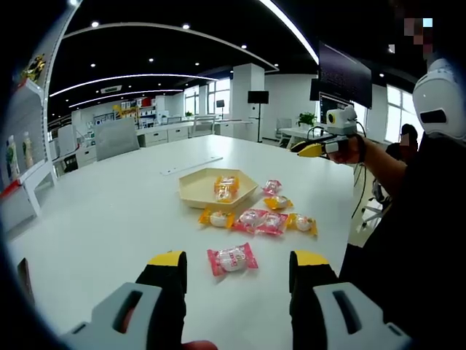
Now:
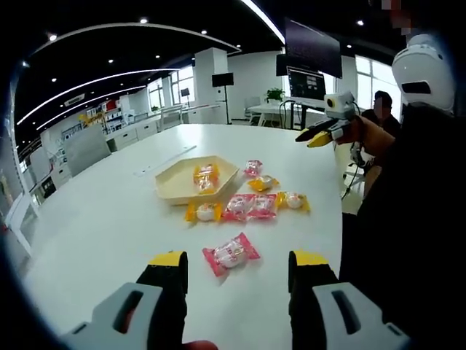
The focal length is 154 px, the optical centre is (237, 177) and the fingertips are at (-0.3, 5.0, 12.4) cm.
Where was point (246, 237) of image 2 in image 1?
[250, 248]
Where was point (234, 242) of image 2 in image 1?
[238, 249]
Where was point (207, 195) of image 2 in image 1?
[224, 204]
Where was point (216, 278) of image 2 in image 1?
[214, 278]
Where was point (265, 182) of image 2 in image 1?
[279, 202]
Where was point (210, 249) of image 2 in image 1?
[214, 251]
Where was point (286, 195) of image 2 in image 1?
[297, 217]
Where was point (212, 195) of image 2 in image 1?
[228, 204]
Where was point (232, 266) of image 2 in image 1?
[232, 270]
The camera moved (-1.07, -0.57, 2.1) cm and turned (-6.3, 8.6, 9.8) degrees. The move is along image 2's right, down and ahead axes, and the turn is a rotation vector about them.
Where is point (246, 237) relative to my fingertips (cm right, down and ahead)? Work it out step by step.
Match in image 1: (250, 248)
Lens distortion: too large to triangulate
Depth ~ 21.5 cm
Right of the camera ~ 1.3 cm
Down from the camera ~ 8.9 cm
Offset = (right, down, depth) - fingertips = (1.3, 8.9, 21.5) - (-0.3, 5.0, 12.4) = (1.6, 3.9, 9.1) cm
Is that point where the fingertips would close? no
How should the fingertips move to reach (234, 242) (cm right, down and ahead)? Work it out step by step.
Match in image 1: (238, 249)
Lens distortion: too large to triangulate
Depth ~ 20.2 cm
Right of the camera ~ -0.4 cm
Down from the camera ~ 9.0 cm
Offset = (right, down, depth) - fingertips = (-0.4, 9.0, 20.2) - (-0.3, 5.0, 12.4) = (-0.1, 4.0, 7.8) cm
Is that point where the fingertips would close? no
